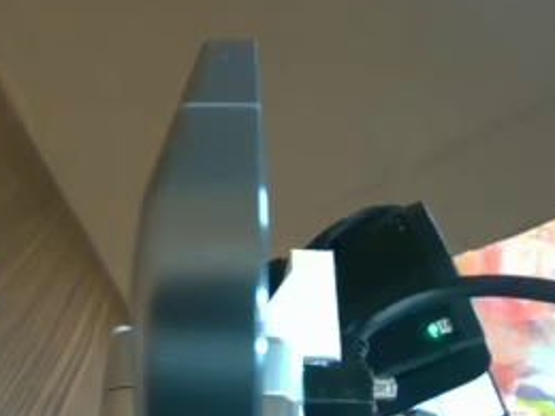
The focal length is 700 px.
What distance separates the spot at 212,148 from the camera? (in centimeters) Roughly 7.2 centimeters
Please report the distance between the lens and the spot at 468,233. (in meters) Roughly 0.874 meters
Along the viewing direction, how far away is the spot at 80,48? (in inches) Roughly 31.9 inches
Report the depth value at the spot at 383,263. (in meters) Roughly 0.247 meters
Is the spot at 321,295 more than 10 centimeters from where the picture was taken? Yes
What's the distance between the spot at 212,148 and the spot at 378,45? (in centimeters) Roughly 75.1 centimeters
